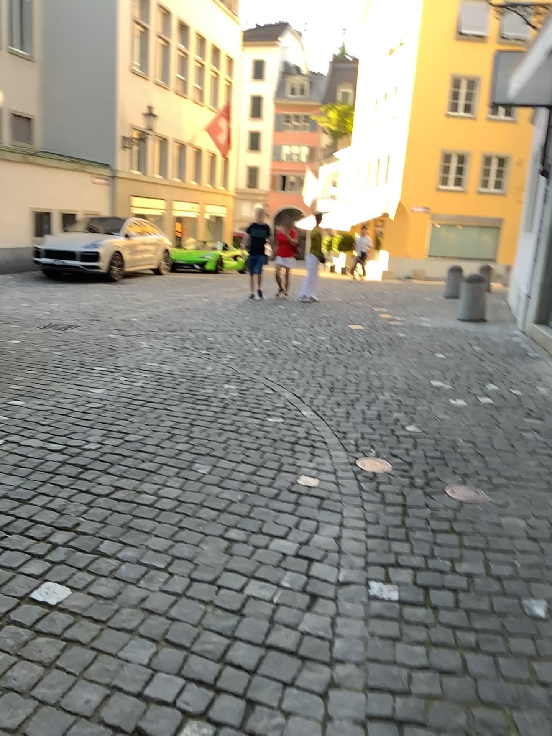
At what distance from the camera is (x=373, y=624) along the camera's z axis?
2020 mm

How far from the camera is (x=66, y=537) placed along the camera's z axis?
2.35m

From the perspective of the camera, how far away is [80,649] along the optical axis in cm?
178

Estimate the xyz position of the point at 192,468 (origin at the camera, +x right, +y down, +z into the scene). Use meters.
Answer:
(-0.42, 0.55, 3.11)

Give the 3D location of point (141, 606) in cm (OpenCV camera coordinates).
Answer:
(-44, 80, 199)

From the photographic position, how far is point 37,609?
76.2 inches

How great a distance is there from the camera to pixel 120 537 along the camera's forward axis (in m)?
2.39

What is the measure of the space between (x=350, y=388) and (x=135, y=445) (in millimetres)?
2050

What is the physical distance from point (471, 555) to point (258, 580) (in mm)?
867

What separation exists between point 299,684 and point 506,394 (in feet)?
11.5

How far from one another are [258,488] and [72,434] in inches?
46.4

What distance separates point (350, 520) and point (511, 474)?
3.37ft

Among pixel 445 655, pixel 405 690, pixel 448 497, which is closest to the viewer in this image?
pixel 405 690

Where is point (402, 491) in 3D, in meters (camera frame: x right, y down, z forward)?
(0.63, 0.65, 3.00)

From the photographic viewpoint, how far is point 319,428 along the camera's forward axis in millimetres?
3896

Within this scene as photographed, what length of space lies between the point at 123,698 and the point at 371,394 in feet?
11.0

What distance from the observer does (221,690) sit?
168cm

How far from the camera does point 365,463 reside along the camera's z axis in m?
3.30

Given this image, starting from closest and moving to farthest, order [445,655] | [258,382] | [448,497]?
[445,655] < [448,497] < [258,382]

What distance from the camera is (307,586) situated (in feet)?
7.21

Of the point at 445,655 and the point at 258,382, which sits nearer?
the point at 445,655
